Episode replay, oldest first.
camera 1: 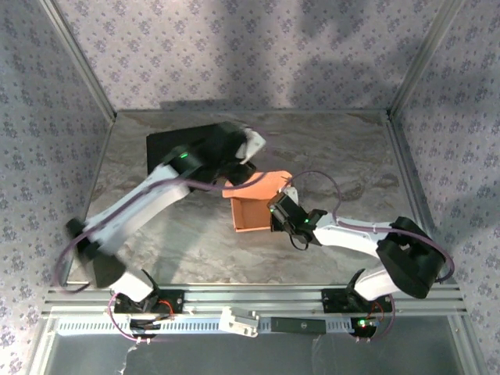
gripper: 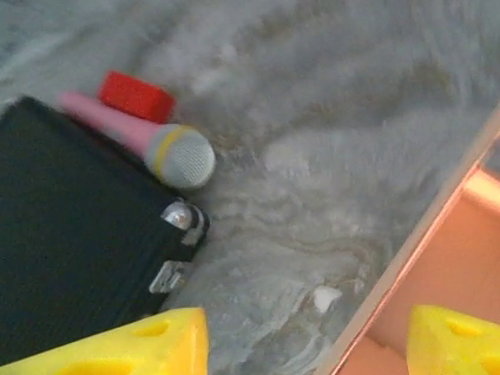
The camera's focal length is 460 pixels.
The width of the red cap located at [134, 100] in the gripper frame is 3 cm.
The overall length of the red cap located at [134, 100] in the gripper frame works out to 7 cm.
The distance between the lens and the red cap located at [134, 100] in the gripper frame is 41 cm.
